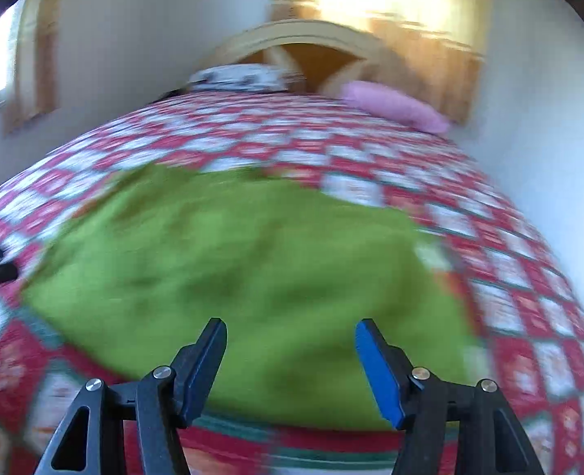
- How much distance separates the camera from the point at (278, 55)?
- approx. 134.3 centimeters
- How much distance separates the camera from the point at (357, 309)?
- approx. 17.2 centimeters
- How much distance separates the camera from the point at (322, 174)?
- approx. 40.4 centimeters
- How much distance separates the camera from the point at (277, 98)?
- approx. 107.6 centimeters
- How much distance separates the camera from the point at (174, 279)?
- approx. 17.3 centimeters
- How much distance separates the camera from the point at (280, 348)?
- approx. 14.7 centimeters
